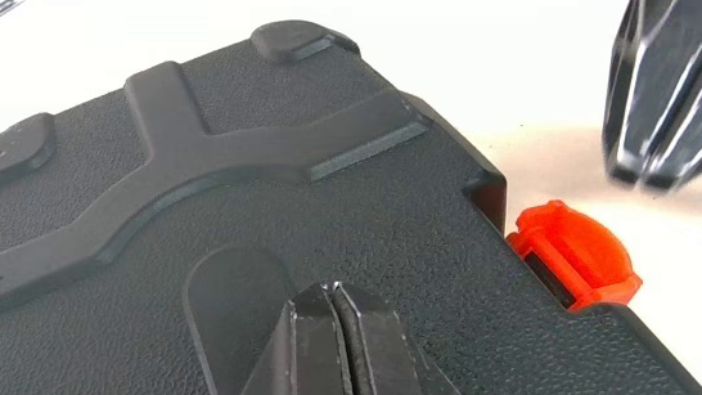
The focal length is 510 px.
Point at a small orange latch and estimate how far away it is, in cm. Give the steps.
Pixel: (574, 255)
Endpoints: (532, 207), (624, 304)
Span in the image = √((624 − 532)² + (304 − 207)²) = 134 px
True span ≈ 2.8 cm
Distance = focal length × true span ÷ span in the image = 510 × 2.8 ÷ 134 = 10.7 cm
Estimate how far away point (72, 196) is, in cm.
14.8
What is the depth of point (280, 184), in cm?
13.4
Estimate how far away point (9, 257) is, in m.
0.134
